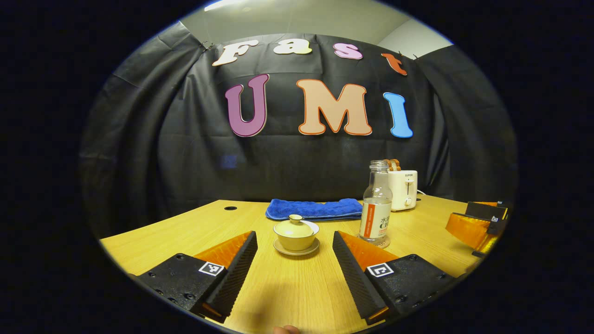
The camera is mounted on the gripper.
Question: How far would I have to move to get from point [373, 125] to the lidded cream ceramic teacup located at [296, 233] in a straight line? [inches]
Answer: 24.8 in

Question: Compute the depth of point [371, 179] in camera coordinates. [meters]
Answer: 0.263 m

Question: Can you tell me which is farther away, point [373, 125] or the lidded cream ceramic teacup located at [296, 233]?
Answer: Point [373, 125]

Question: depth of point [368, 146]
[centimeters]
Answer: 61.0 cm

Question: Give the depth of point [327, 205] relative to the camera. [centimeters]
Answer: 51.3 cm

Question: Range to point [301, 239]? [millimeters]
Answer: 228 mm

